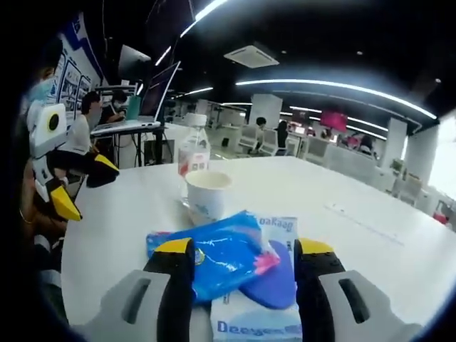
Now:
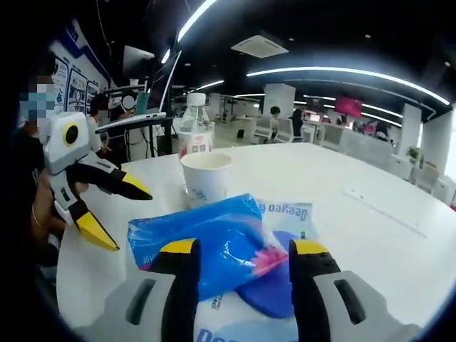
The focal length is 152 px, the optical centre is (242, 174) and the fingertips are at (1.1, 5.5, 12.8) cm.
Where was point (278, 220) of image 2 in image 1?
[268, 231]
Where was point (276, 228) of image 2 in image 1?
[269, 238]
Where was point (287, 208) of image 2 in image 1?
[276, 221]
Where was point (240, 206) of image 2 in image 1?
[243, 220]
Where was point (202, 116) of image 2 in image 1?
[202, 136]
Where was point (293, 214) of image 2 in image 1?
[281, 227]
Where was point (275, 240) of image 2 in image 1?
[270, 248]
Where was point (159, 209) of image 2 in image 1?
[160, 220]
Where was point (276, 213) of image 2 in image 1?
[266, 225]
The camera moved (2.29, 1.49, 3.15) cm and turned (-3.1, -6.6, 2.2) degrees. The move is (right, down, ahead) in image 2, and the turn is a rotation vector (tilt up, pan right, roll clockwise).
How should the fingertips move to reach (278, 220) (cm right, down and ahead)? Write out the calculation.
Same point in image 1: (268, 231)
Lens distortion: small
Without the rotation = (268, 231) rotated by (3.1, 6.6, -2.2) degrees = (288, 222)
Parallax in x = 288 - 278 = 10 px
Pixels from centre = 288 - 242 = 46 px
Depth = (focal length · move right - pixels from centre · move ahead) / parallax = (152 · 2.29 - 46 · 3.15) / 10 = (348.08 - 144.9) / 10 = 203.18 / 10 = 20.3 cm
Right of the camera ≈ 5.0 cm
Down from the camera ≈ 6.5 cm
From the fingertips = (right, down, depth) - fingertips = (5.0, 6.5, 20.3) - (1.1, 5.5, 12.8) = (3.9, 1.0, 7.5) cm
Between the fingers? no
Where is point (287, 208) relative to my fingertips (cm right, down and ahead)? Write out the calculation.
Same point in image 1: (276, 221)
Lens distortion: small
Without the rotation = (276, 221) rotated by (3.1, 6.6, -2.2) degrees = (296, 212)
Parallax in x = 296 - 287 = 9 px, too small to triangulate
Depth by eye ≈ 20.9 cm
Right of the camera ≈ 6.5 cm
Down from the camera ≈ 4.9 cm
From the fingertips = (right, down, depth) - fingertips = (6.5, 4.9, 20.9) - (1.1, 5.5, 12.8) = (5.4, -0.6, 8.1) cm
Between the fingers? no
